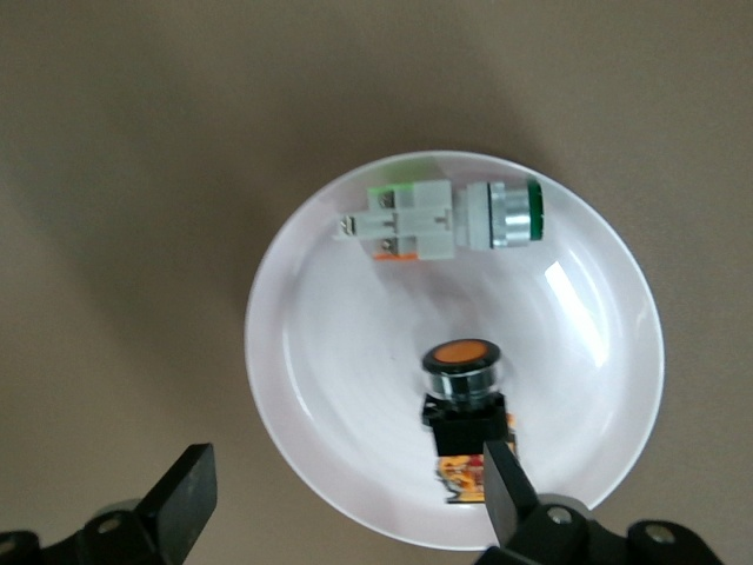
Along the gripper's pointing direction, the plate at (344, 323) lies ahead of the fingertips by 6.8 centimeters.
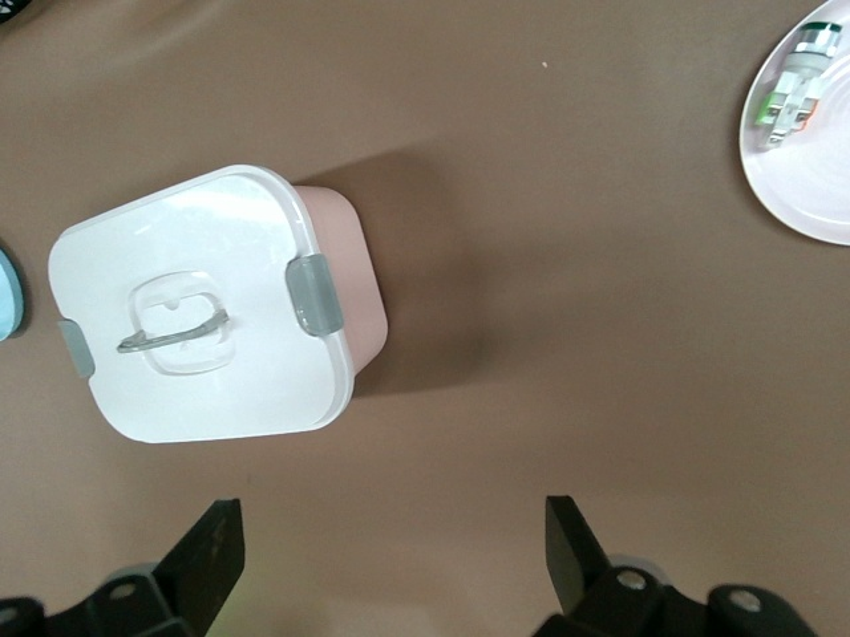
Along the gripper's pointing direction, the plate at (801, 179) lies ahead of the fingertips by 25.1 centimeters.
